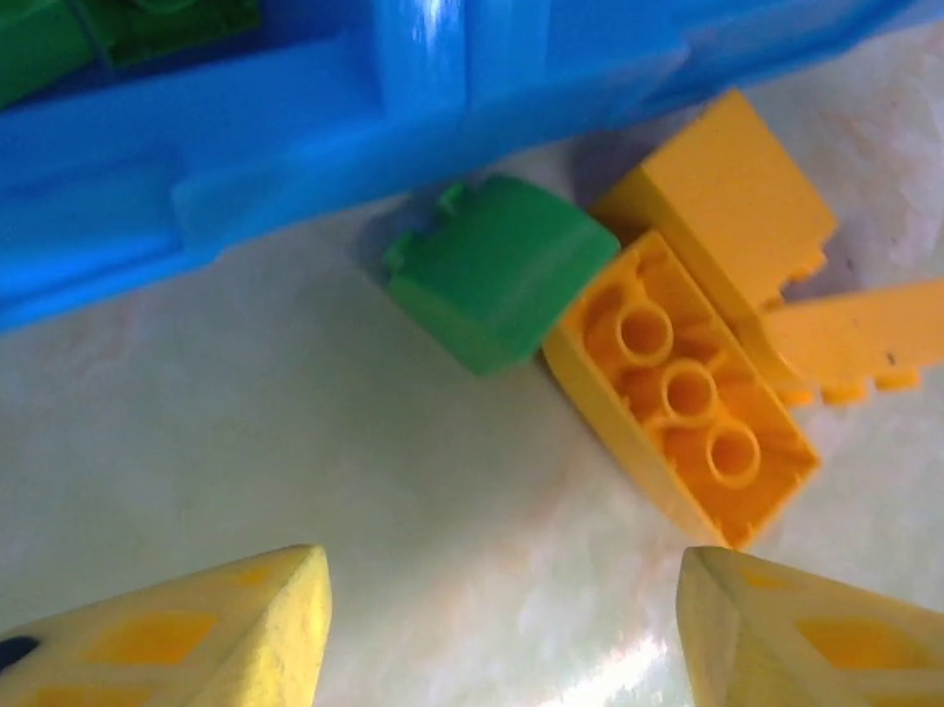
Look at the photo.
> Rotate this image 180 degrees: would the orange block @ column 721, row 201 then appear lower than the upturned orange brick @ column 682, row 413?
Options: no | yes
yes
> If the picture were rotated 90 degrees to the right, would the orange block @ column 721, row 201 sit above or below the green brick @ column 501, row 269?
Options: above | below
below
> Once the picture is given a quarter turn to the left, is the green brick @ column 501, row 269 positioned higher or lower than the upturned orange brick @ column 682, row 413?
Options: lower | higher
lower
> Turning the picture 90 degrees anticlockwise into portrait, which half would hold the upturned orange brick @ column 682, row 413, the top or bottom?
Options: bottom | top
top
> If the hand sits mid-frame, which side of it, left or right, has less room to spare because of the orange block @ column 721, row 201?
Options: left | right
right
